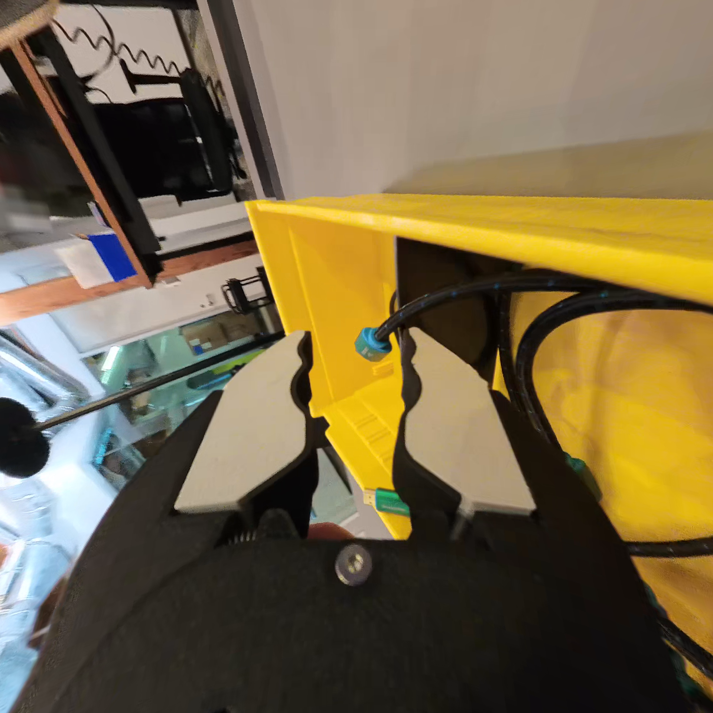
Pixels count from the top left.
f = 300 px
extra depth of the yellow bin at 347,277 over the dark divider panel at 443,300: 6 inches
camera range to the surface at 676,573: 6 inches
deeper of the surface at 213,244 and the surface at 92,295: the surface at 92,295
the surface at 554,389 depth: 7 inches
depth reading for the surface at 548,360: 6 inches
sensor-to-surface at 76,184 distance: 53 inches
